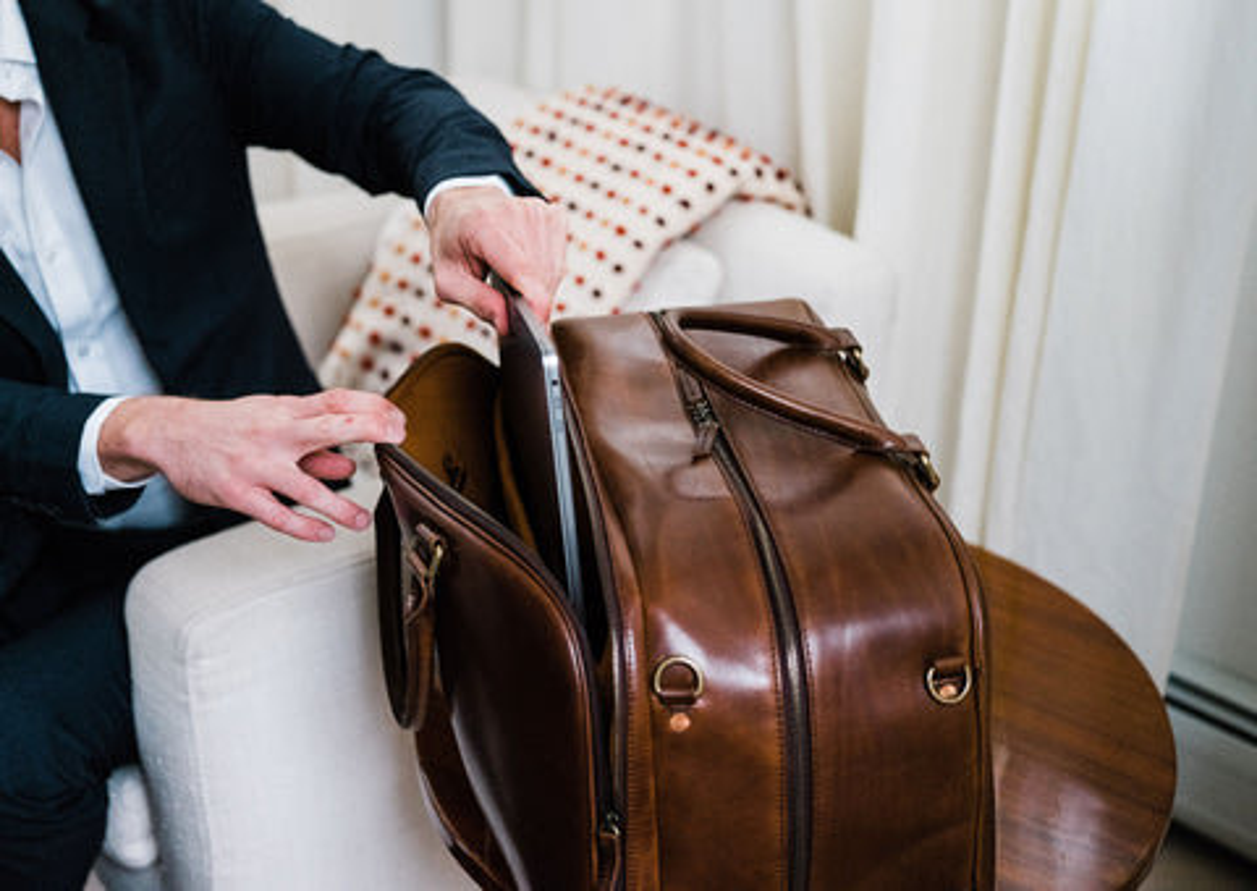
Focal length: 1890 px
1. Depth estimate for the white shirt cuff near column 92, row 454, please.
122 cm.
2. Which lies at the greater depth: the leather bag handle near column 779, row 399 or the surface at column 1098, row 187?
The surface at column 1098, row 187.
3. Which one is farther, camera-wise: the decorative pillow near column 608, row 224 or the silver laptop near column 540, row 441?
The decorative pillow.
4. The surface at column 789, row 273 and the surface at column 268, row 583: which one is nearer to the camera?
The surface at column 268, row 583.
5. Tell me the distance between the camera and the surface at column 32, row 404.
125 cm.
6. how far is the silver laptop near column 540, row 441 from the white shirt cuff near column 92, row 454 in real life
30 cm.
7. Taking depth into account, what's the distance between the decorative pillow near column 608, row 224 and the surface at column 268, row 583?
58 cm.
